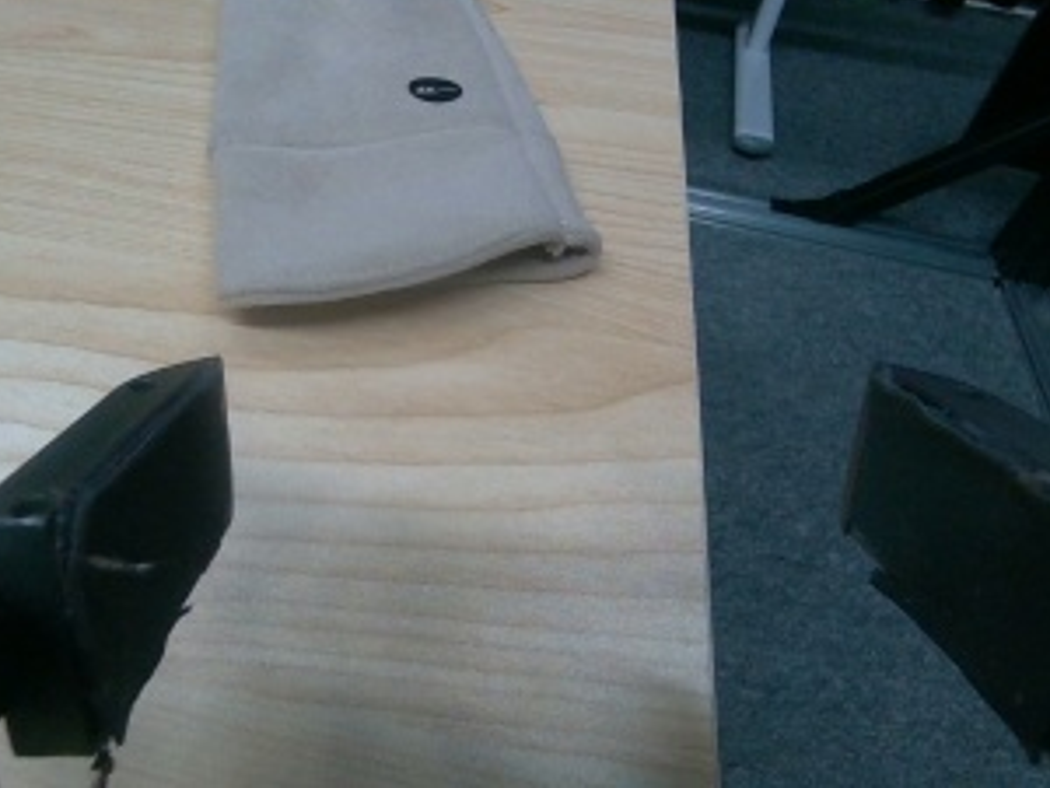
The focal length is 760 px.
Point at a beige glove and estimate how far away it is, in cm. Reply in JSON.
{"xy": [386, 155], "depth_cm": 18.3}
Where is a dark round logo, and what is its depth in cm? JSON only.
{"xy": [432, 89], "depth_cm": 20.5}
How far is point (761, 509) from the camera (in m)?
0.86
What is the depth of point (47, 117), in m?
0.21
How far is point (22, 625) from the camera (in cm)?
6.3
